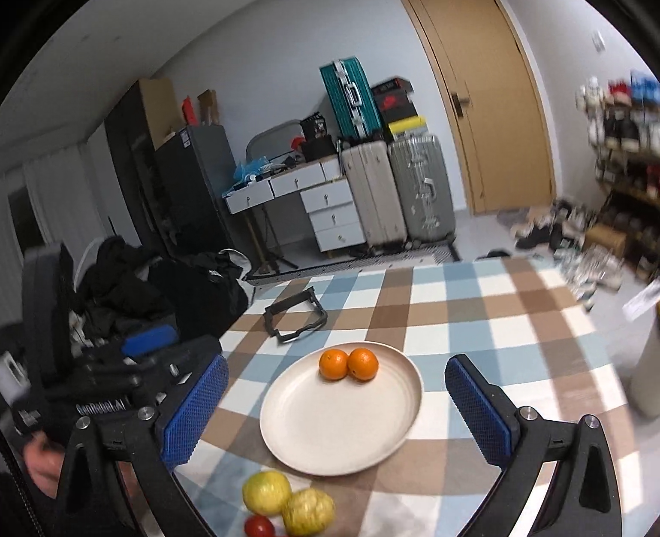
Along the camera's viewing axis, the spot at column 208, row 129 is 1896 mm out.
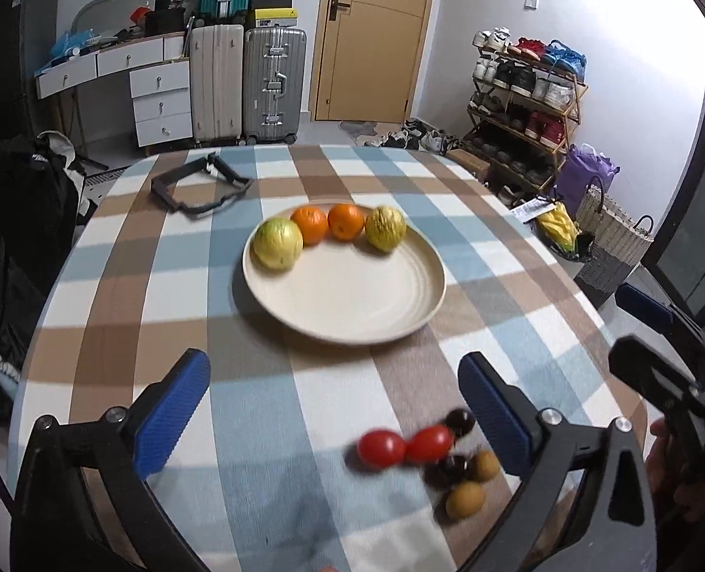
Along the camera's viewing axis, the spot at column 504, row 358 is 258 mm out.
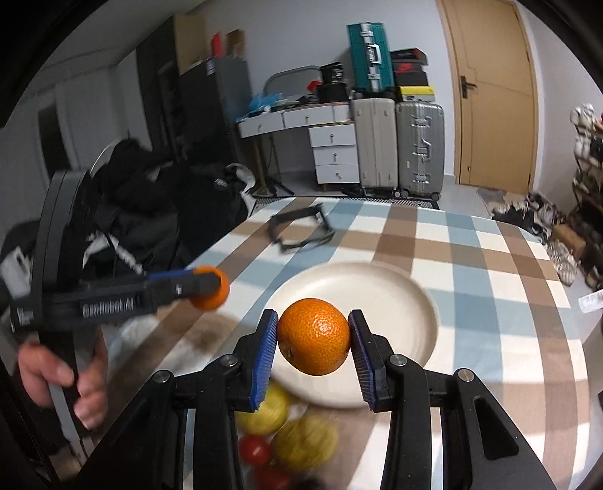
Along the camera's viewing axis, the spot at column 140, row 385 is 202 mm out.
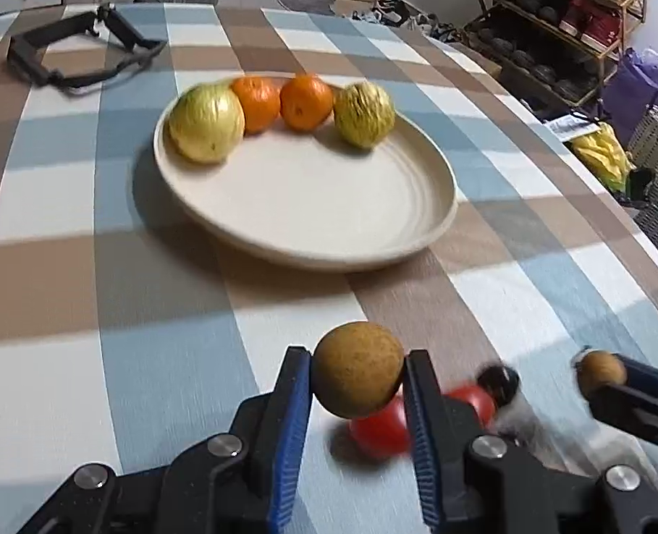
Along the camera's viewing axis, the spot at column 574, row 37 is 1237 mm out.
